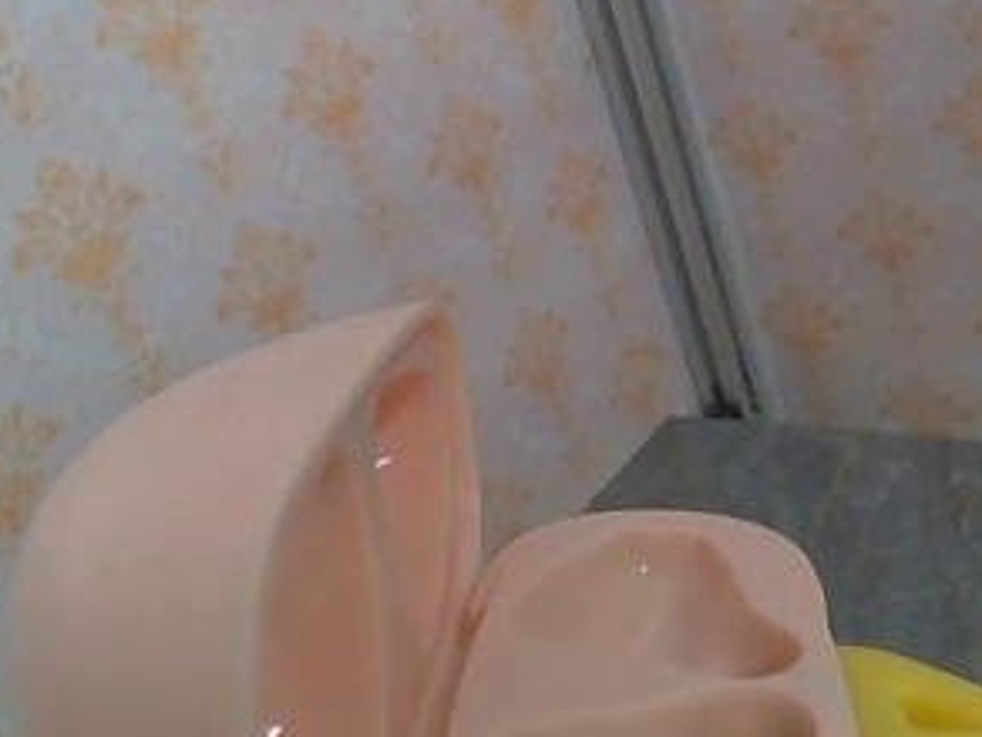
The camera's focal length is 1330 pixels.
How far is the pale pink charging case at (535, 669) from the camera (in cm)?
6.6
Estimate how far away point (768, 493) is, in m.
0.717
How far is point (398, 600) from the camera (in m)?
0.074
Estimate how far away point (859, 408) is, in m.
0.824
